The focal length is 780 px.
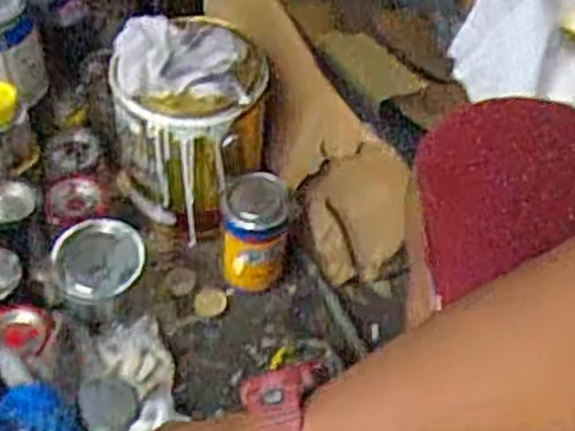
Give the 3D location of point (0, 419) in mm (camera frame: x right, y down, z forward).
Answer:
(-263, 188, 705)

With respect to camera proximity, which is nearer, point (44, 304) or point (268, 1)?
point (44, 304)

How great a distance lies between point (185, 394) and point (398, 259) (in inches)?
10.99

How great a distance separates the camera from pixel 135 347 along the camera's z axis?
82.1 centimetres

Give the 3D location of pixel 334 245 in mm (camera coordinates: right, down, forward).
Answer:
(53, 33, 885)

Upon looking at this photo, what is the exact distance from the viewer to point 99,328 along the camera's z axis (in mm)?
822

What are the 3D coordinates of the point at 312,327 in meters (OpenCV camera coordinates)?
(0.028, 0.128, 0.893)

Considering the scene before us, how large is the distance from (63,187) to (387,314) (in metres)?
0.397

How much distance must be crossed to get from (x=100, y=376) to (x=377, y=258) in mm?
331

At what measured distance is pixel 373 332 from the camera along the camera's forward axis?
87.4 cm

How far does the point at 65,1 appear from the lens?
975 mm

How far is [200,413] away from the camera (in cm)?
82.1

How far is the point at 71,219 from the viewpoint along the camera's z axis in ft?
2.827

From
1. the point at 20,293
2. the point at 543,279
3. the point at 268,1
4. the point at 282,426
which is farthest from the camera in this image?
the point at 268,1

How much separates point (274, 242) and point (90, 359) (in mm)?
225

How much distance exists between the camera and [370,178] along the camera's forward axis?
0.860 meters

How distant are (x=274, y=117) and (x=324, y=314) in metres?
0.240

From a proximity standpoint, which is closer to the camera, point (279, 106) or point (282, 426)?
point (282, 426)

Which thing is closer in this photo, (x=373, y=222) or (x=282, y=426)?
(x=282, y=426)

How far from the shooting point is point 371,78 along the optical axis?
0.906 m

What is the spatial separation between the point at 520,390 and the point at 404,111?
51.0cm

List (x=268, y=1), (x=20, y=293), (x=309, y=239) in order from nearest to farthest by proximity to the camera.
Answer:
(x=20, y=293), (x=309, y=239), (x=268, y=1)

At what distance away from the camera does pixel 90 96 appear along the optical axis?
978 mm
